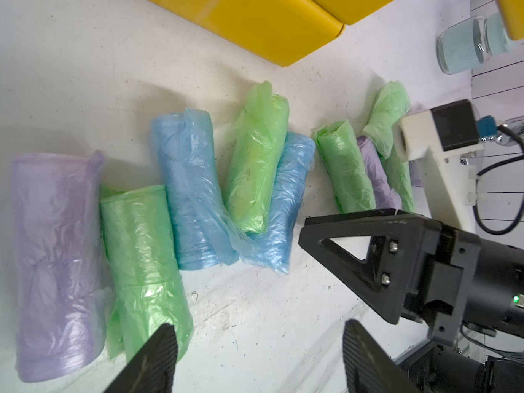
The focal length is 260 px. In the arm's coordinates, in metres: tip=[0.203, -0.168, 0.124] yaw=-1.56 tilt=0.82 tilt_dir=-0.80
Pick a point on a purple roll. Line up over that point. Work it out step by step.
Purple roll: pixel (64, 280)
Where the gripper would land: (173, 279)
Offset right in the image ~ -0.055 m
Offset up in the image ~ 0.009 m
Image right, in the arm's axes = (cos(yaw), sin(yaw)) = (cos(-1.56), sin(-1.56)) = (0.011, -1.000)
Image up, in the arm's axes = (-sin(yaw), cos(yaw)) = (1.000, 0.011)
Move = offset right * image right + offset up * image up = -0.055 * (0.011, -1.000) + 0.009 * (1.000, 0.011) = (0.008, 0.055) m
Goal = tip + move = (0.203, -0.168) + (0.008, 0.055) = (0.211, -0.113) m
Distance to move = sqrt(0.008**2 + 0.055**2) = 0.056 m
Lined up already (within 0.02 m)? 0.056 >= 0.02, so no
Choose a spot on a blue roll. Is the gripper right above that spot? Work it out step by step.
Blue roll: pixel (275, 240)
Where the gripper would land: (173, 279)
Offset right in the image ~ 0.077 m
Offset up in the image ~ 0.016 m
Image right, in the arm's axes = (cos(yaw), sin(yaw)) = (cos(-1.56), sin(-1.56)) = (0.011, -1.000)
Image up, in the arm's axes = (-sin(yaw), cos(yaw)) = (1.000, 0.011)
Move = offset right * image right + offset up * image up = 0.077 * (0.011, -1.000) + 0.016 * (1.000, 0.011) = (0.017, -0.077) m
Goal = tip + move = (0.203, -0.168) + (0.017, -0.077) = (0.220, -0.245) m
Distance to move = sqrt(0.017**2 + (-0.077)**2) = 0.079 m
Lined up (within 0.02 m)? 0.079 >= 0.02, so no
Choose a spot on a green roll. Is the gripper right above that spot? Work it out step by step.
Green roll: pixel (333, 138)
Where the gripper would land: (173, 279)
Offset right in the image ~ 0.163 m
Offset up in the image ~ 0.105 m
Image right, in the arm's axes = (cos(yaw), sin(yaw)) = (cos(-1.56), sin(-1.56)) = (0.011, -1.000)
Image up, in the arm's axes = (-sin(yaw), cos(yaw)) = (1.000, 0.011)
Move = offset right * image right + offset up * image up = 0.163 * (0.011, -1.000) + 0.105 * (1.000, 0.011) = (0.107, -0.162) m
Goal = tip + move = (0.203, -0.168) + (0.107, -0.162) = (0.310, -0.330) m
Distance to move = sqrt(0.107**2 + (-0.162)**2) = 0.194 m
Lined up (within 0.02 m)? 0.194 >= 0.02, so no
